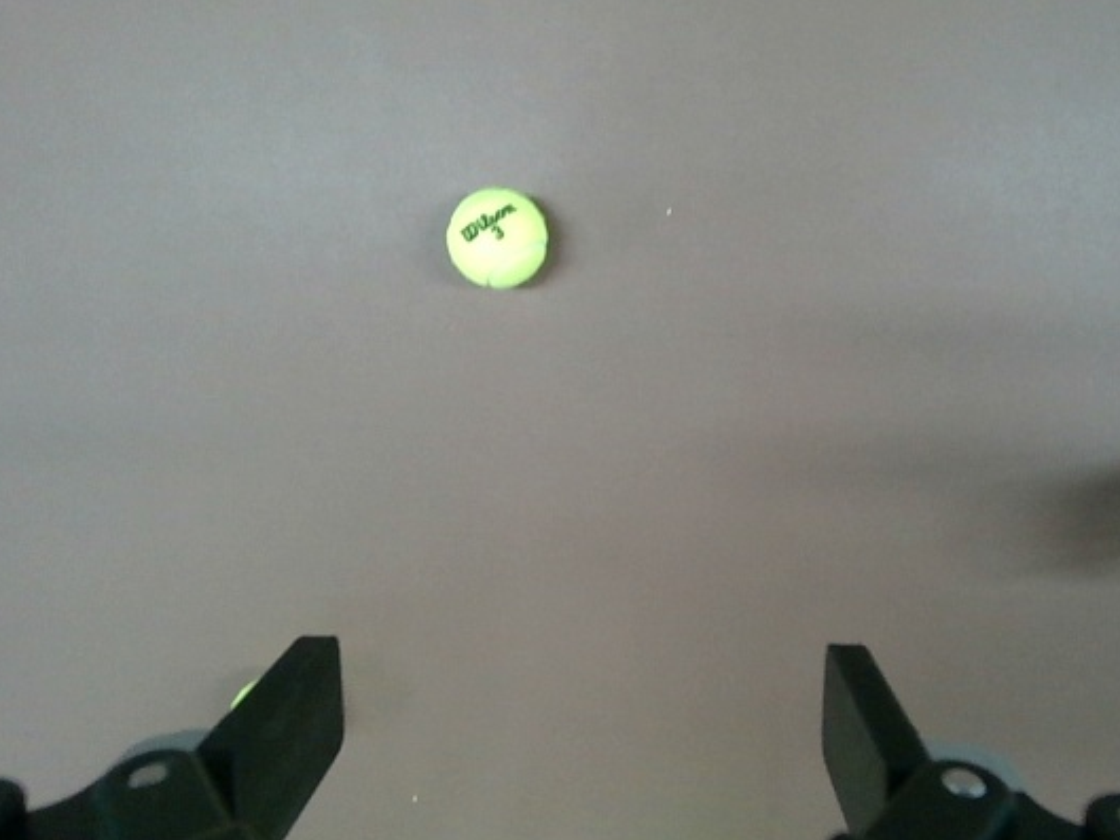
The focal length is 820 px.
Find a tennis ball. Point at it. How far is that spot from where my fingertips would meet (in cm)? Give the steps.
Where the fingertips would meet: pixel (583, 689), depth ≈ 16.4 cm
Tennis ball: pixel (498, 233), depth ≈ 54.4 cm
Forward = object depth − fingertip depth = 54.4 − 16.4 = 38.0 cm
Right of the fingertips ≈ -8.0 cm
Down from the fingertips ≈ -15.9 cm
Straight-line distance = √(forward² + right² + down²) = √(38.0² + (-8.0)² + (-15.9)²) = 42.0 cm
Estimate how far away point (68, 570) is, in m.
0.657
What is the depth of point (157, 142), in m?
0.597
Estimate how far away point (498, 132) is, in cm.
59.1
